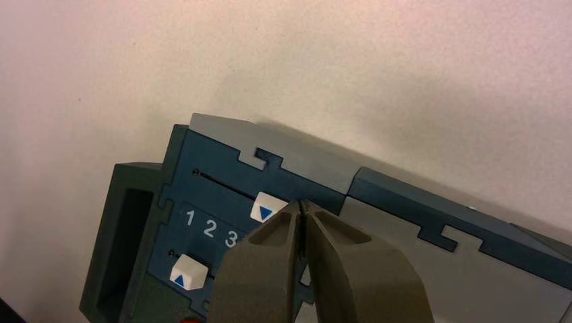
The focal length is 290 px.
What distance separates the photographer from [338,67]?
226 millimetres

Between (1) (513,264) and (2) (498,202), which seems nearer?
(1) (513,264)

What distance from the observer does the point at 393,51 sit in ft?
0.699

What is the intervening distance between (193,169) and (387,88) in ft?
0.497

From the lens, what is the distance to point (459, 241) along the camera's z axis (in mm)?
130

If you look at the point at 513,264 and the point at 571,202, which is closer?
the point at 513,264

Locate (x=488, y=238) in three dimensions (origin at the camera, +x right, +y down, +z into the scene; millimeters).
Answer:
(91, 35, 126)

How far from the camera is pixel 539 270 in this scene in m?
0.121

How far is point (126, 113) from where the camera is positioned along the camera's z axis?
11.61 inches

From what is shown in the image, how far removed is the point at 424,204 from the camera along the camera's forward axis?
0.437 ft

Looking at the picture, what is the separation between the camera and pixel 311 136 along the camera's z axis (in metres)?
0.237

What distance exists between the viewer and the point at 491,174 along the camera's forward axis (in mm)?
198

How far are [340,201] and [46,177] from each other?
0.369m

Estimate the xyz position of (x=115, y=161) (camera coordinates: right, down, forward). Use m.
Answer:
(-0.180, 0.001, 0.303)

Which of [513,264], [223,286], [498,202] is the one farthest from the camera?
[498,202]

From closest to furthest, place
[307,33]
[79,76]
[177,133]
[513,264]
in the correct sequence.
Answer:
[513,264] < [177,133] < [307,33] < [79,76]

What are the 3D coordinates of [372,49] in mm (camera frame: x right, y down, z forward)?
(67, -84, 217)

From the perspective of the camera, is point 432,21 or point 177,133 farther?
point 432,21

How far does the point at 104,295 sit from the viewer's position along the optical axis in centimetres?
20.5

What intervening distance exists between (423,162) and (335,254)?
6.25 inches

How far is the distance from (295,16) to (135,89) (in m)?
0.176

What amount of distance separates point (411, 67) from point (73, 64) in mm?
346

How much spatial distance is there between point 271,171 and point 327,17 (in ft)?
0.476
